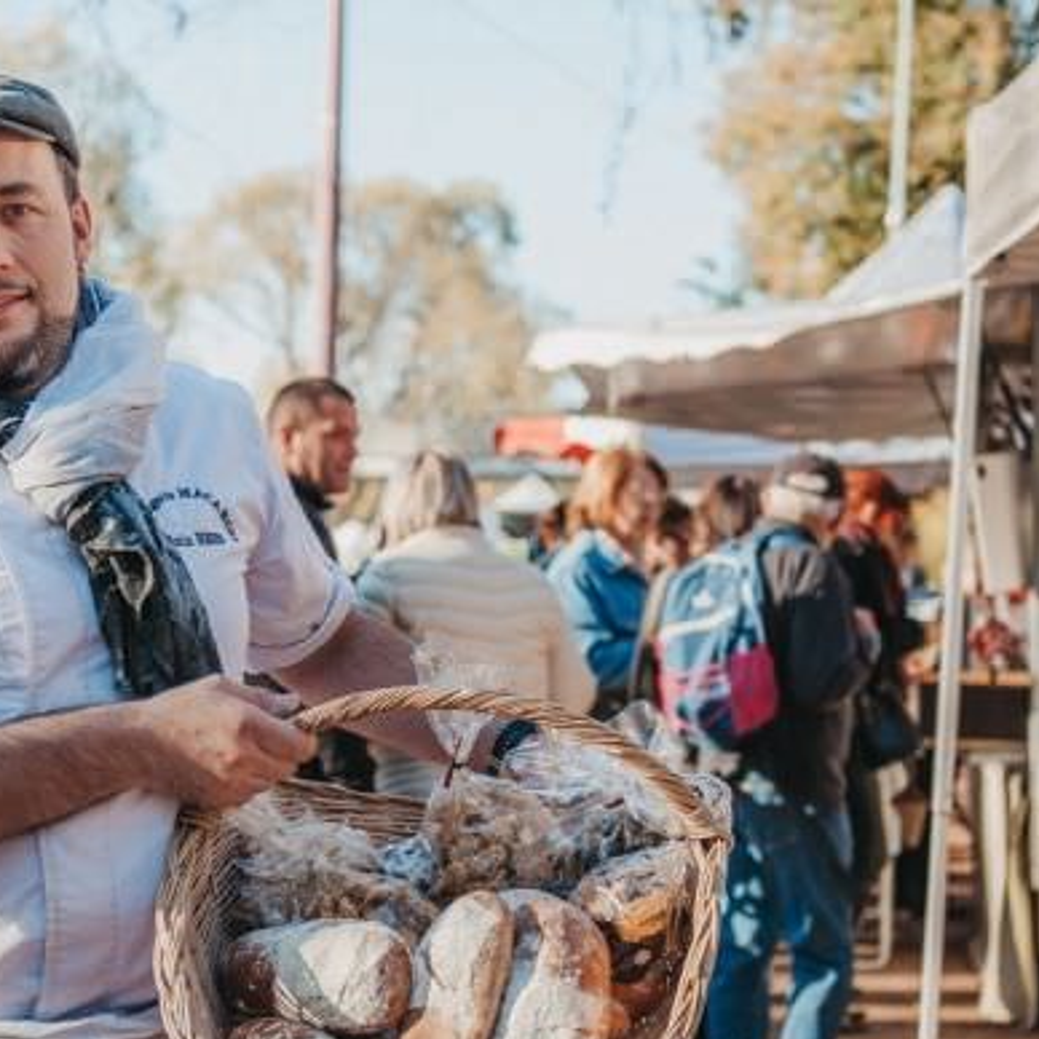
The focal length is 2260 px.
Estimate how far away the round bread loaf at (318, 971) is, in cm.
196.5
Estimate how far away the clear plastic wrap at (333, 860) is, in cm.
214.1
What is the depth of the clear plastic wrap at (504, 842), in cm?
218.9
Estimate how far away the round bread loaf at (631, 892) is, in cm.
208.4
